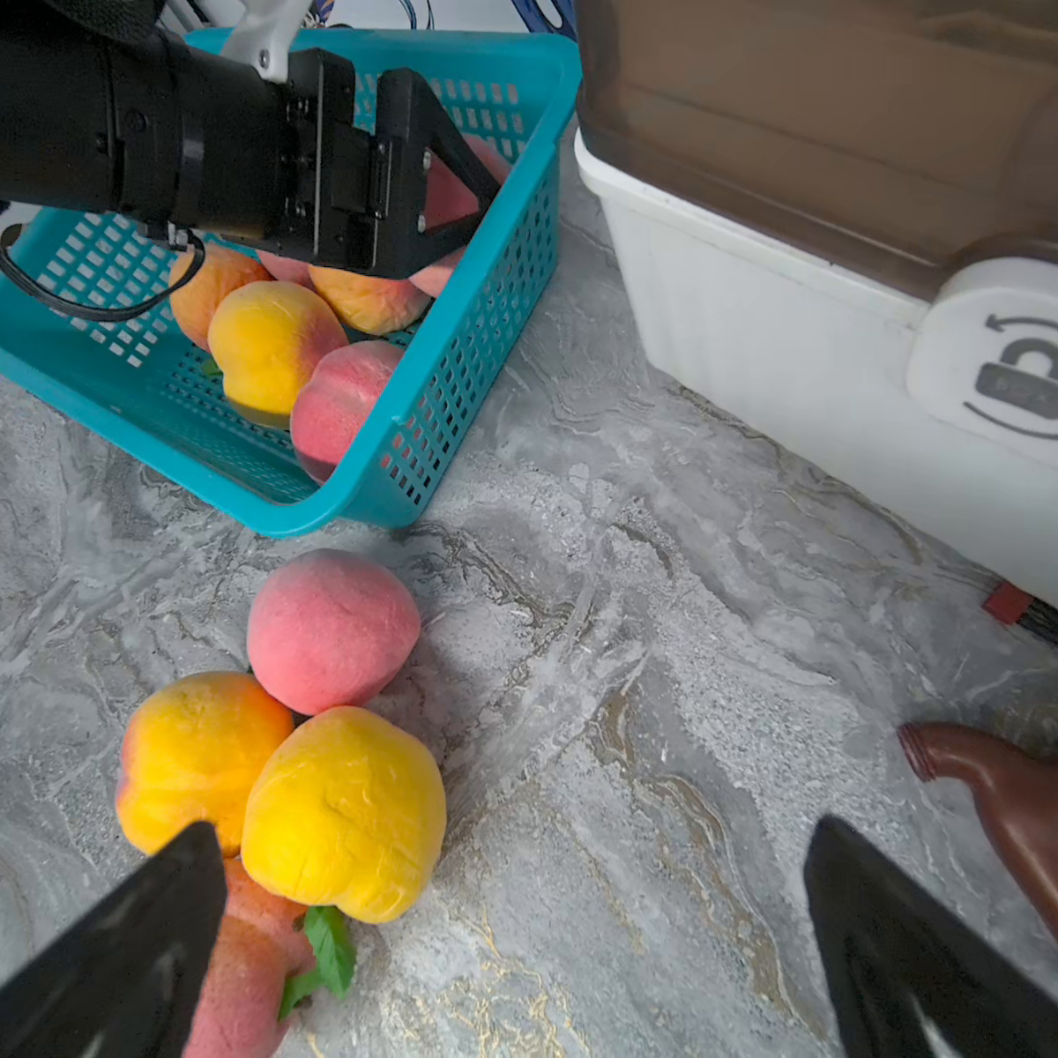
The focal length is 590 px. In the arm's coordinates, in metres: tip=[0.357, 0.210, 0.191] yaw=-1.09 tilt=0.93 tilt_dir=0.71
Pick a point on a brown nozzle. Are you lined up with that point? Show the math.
Brown nozzle: at (1054, 806)
Where the gripper would land, going straight down: (643, 829)
Offset right in the image ≈ 0.138 m
Offset up in the image ≈ 0.009 m
Image right, in the arm's axes = (cos(yaw), sin(yaw)) = (cos(-1.09), sin(-1.09)) = (0.462, -0.887)
Image up, in the arm's axes = (-sin(yaw), cos(yaw)) = (0.887, 0.462)
Move = offset right × image right + offset up × image up = 0.138 × (0.462, -0.887) + 0.009 × (0.887, 0.462) = (0.072, -0.118) m
Goal = tip + move = (0.357, 0.210) + (0.072, -0.118) = (0.429, 0.092) m
Length of the move = √(0.072² + (-0.118)²) = 0.138 m
Lined up (within 0.02 m)? 0.138 ≥ 0.02, so no
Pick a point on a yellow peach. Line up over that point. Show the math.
Yellow peach: at (273, 332)
Where the gripper would land, going straight down: (643, 829)
Offset right in the image ≈ -0.180 m
Offset up in the image ≈ 0.233 m
Image right, in the arm's axes = (cos(yaw), sin(yaw)) = (cos(-1.09), sin(-1.09)) = (0.462, -0.887)
Image up, in the arm's axes = (-sin(yaw), cos(yaw)) = (0.887, 0.462)
Move = offset right × image right + offset up × image up = -0.180 × (0.462, -0.887) + 0.233 × (0.887, 0.462) = (0.124, 0.267) m
Goal = tip + move = (0.357, 0.210) + (0.124, 0.267) = (0.481, 0.477) m
Length of the move = √(0.124² + 0.267²) = 0.294 m
Lined up before moving (within 0.02 m)? 0.294 ≥ 0.02, so no
